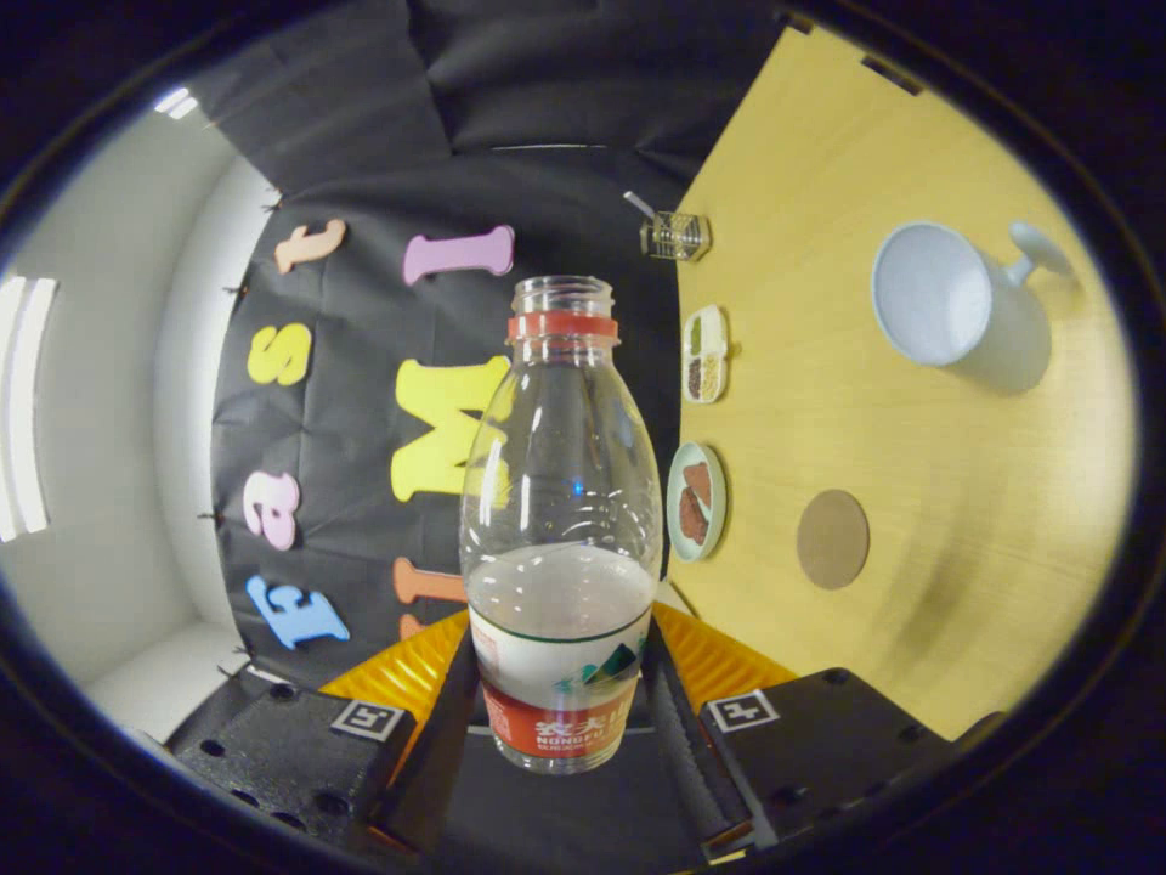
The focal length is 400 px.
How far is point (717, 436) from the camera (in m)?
0.560
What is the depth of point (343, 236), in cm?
91.3
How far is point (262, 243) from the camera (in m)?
0.970
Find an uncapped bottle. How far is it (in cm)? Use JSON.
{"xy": [561, 534], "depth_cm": 9.8}
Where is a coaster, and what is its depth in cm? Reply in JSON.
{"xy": [835, 538], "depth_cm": 27.4}
